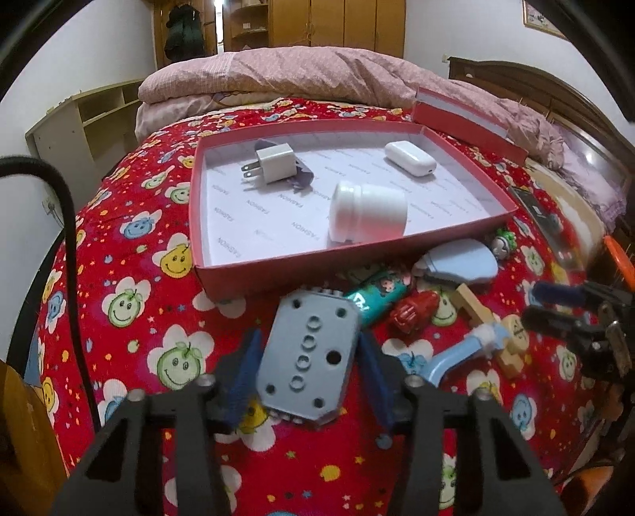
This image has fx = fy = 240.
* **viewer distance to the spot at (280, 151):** 18.3 cm
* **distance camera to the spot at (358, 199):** 13.2 cm
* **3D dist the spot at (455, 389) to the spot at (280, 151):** 21.1 cm
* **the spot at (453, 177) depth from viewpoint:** 24.0 cm
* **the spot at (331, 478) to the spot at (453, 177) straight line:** 31.1 cm
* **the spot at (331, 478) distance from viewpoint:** 8.3 cm
